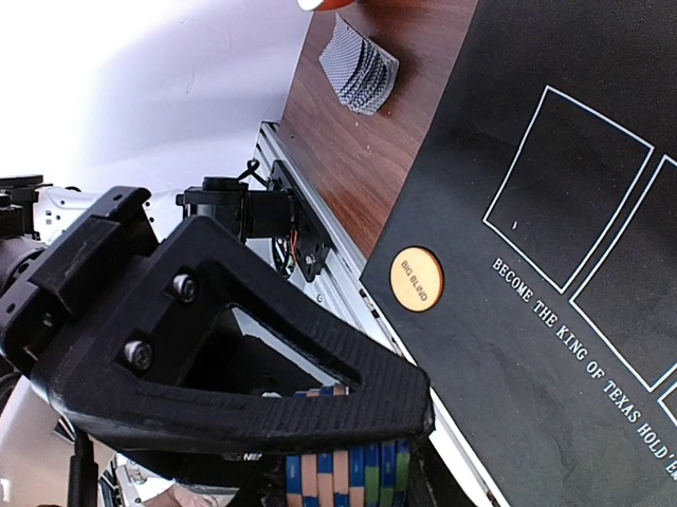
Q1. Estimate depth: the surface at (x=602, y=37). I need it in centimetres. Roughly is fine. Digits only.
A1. 13

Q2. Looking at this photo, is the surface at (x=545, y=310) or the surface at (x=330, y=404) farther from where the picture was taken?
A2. surface at (x=545, y=310)

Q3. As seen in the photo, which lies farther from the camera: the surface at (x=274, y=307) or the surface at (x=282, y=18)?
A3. surface at (x=282, y=18)

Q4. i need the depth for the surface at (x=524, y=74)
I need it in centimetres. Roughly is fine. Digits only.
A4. 18

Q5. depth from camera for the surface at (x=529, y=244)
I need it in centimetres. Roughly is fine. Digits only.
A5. 20

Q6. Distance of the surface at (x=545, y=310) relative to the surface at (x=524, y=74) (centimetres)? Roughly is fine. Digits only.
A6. 14

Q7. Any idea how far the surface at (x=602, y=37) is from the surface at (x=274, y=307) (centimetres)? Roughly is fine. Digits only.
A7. 21

